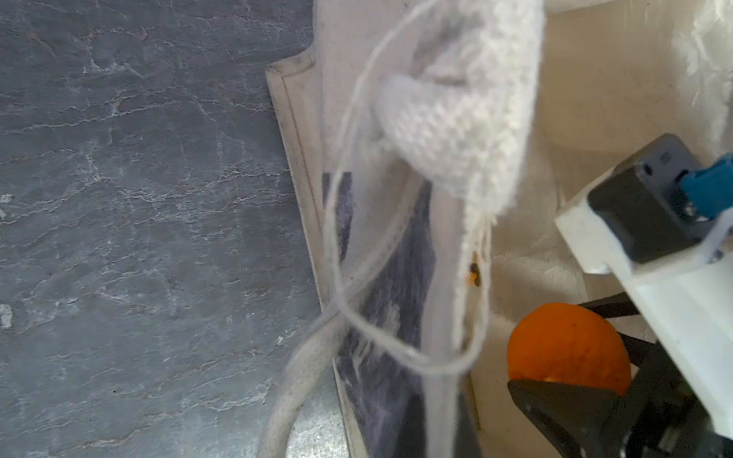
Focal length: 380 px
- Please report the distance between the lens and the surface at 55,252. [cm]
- 28.6 centimetres
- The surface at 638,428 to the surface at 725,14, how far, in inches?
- 6.4 inches
